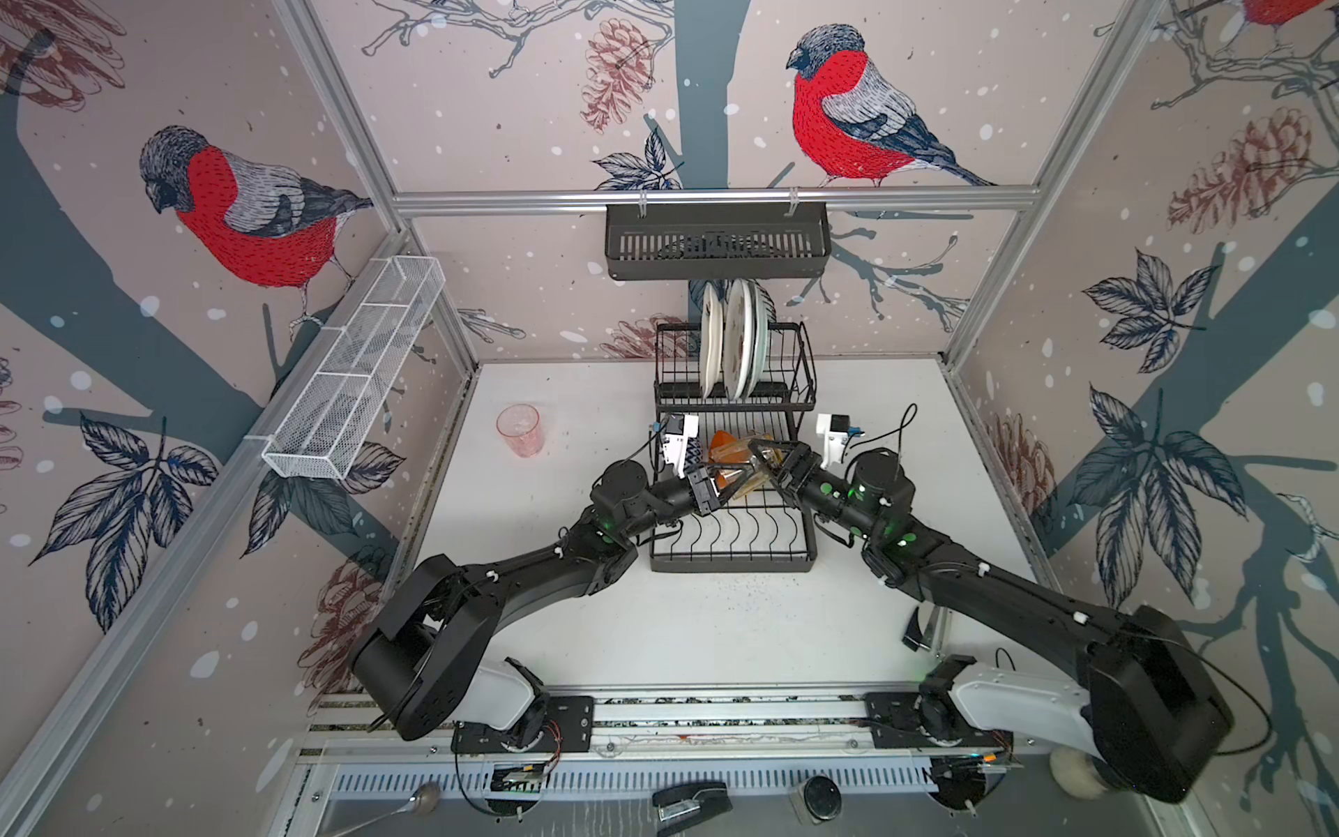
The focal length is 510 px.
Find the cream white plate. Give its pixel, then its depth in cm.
(711, 318), 76.2 cm
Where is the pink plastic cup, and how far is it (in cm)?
(522, 426), 102.1 cm
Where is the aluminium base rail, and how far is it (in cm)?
(780, 736), 73.8 cm
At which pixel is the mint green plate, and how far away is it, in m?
(751, 310), 0.768 m
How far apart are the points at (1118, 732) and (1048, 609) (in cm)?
9.9
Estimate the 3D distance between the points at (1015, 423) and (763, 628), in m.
0.668
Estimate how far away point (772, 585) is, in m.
0.885
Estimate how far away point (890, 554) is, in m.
0.619
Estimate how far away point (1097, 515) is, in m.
0.829
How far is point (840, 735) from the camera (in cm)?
73.8
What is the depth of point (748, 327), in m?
0.756
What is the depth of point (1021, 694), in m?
0.555
